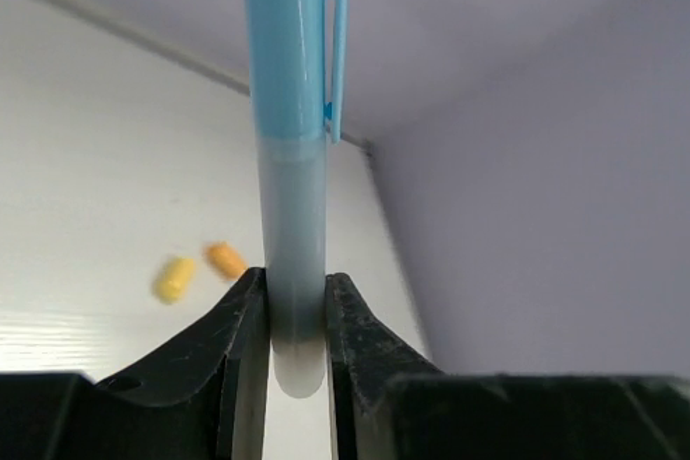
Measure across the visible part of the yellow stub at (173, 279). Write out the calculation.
True span ≈ 4.8 cm
Opposite edges: (163, 301), (184, 257)
Span in the image = √((184 − 163)² + (301 − 257)²) = 49 px
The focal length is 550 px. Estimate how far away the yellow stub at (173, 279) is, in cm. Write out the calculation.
Distance = focal length × true span ÷ span in the image = 550 × 4.8 ÷ 49 = 53.9 cm
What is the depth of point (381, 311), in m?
0.805
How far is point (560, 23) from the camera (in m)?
0.855
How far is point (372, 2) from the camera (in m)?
0.719
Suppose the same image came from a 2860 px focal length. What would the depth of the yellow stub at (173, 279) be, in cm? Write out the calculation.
Distance = focal length × true span ÷ span in the image = 2860 × 4.8 ÷ 49 = 280.2 cm
